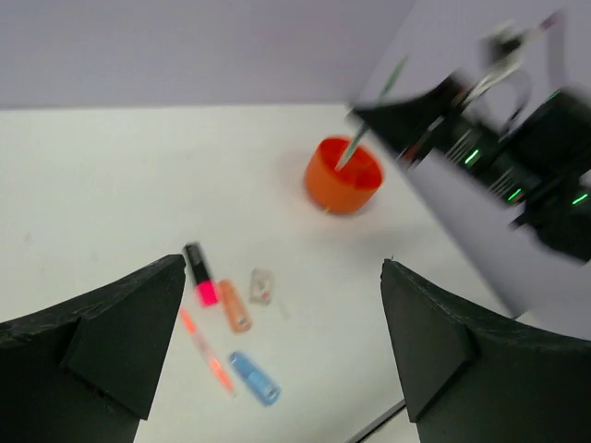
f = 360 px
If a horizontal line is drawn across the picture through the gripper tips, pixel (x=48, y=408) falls below it.
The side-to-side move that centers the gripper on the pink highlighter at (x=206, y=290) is 12.7 cm left.
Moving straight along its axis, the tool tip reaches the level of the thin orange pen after 11.6 cm.
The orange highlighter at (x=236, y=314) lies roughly 40.7 cm from the fingertips.
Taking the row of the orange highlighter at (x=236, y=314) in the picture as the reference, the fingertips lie above it.
